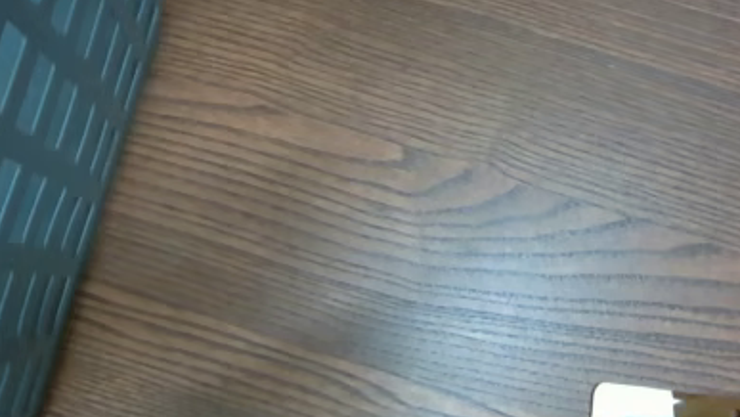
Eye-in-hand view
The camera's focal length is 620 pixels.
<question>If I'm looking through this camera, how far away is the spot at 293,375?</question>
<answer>About 33.2 centimetres.</answer>
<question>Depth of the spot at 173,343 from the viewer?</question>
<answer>About 33.1 centimetres.</answer>
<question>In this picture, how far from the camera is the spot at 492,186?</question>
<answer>About 35.8 centimetres.</answer>
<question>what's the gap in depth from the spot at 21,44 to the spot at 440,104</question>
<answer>About 17.6 centimetres.</answer>
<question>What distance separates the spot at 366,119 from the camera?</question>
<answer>About 36.1 centimetres.</answer>
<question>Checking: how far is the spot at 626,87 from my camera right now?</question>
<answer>About 37.4 centimetres.</answer>
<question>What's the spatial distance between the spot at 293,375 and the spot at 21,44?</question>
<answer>About 21.1 centimetres.</answer>
